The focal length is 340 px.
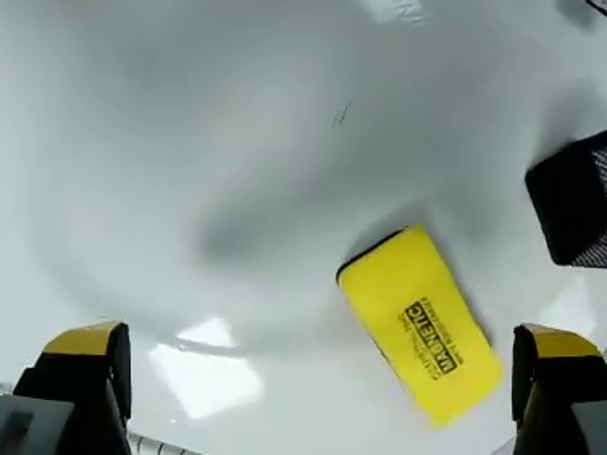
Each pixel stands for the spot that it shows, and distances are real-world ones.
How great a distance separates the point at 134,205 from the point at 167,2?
140 mm

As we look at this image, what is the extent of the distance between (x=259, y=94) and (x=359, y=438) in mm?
213

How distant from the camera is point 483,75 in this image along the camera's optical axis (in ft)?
0.610

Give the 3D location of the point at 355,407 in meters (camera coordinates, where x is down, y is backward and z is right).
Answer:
(0.107, -0.179, 0.029)

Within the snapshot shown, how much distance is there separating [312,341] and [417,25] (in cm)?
20.6

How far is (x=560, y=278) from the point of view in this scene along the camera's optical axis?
18.4cm

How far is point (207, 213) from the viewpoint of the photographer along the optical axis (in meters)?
0.180

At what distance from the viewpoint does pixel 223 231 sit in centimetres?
18.0

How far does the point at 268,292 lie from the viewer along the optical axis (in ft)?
0.589

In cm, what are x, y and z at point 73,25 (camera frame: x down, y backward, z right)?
(-14.5, -18.1, -18.0)

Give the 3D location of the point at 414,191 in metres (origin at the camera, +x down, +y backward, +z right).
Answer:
(-0.020, -0.183, 0.062)

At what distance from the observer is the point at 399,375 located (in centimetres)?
15.8

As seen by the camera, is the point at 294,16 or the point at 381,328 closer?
the point at 381,328

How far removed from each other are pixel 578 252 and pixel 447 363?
113mm

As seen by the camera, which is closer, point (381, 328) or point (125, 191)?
point (381, 328)

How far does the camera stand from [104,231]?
7.01 inches

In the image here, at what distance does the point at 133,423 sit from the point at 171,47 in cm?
24.2

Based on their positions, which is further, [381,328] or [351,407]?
[351,407]

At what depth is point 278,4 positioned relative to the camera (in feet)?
0.603

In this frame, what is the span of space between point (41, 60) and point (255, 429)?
297 mm

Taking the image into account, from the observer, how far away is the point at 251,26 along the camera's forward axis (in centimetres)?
18.3
